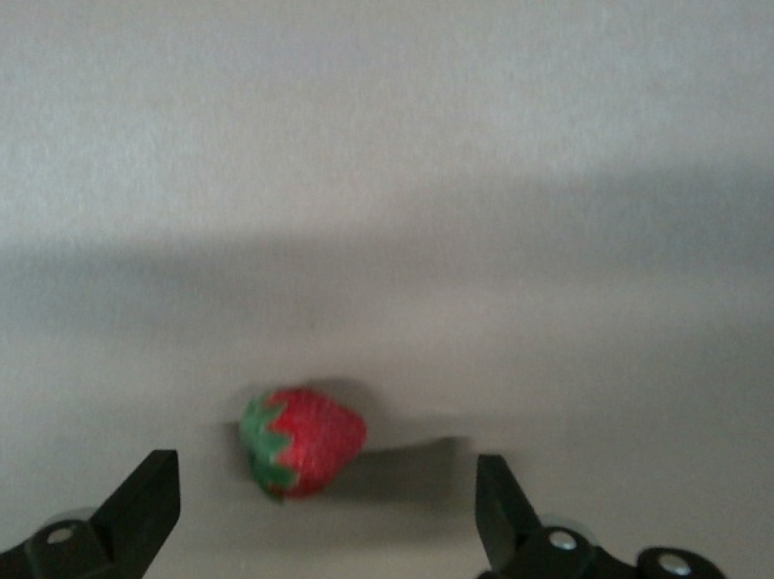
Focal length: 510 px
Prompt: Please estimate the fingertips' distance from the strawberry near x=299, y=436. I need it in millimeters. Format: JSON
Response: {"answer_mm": 36}

